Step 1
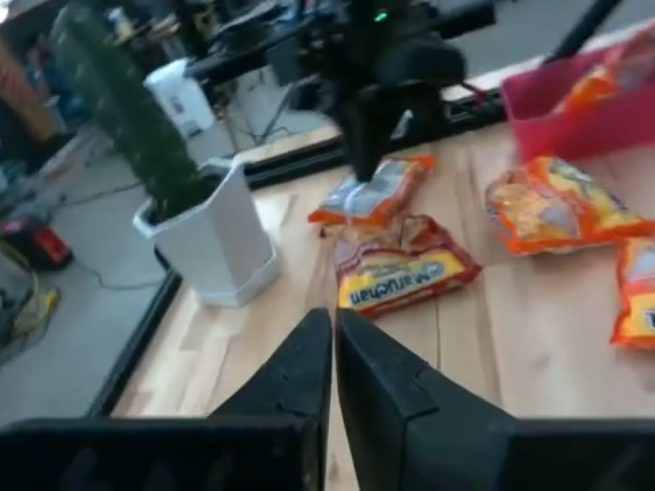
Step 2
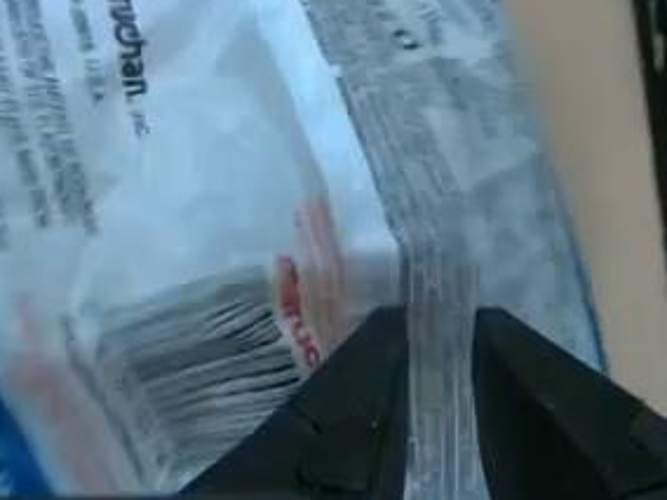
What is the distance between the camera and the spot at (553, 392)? 7.7 centimeters
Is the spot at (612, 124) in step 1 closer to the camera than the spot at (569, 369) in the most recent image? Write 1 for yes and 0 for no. 0
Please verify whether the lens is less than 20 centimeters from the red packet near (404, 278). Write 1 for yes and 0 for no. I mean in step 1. 0
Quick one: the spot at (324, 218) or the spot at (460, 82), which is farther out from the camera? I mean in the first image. the spot at (324, 218)
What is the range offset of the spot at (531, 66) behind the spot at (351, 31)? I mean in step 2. 6.7 centimeters
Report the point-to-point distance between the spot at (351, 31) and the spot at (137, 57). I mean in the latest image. 2.9 centimeters
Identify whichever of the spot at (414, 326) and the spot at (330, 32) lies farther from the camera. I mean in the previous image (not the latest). the spot at (414, 326)
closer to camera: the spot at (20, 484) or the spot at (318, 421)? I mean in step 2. the spot at (318, 421)
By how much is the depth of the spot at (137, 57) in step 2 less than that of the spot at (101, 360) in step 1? 193.5 centimeters
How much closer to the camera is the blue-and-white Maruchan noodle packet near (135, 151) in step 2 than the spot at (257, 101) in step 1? 391.5 centimeters
